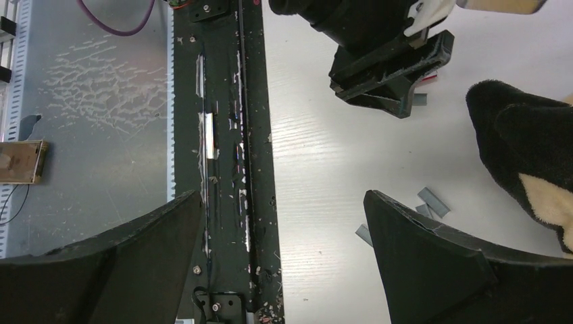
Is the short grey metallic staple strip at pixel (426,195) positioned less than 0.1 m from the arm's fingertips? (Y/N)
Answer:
N
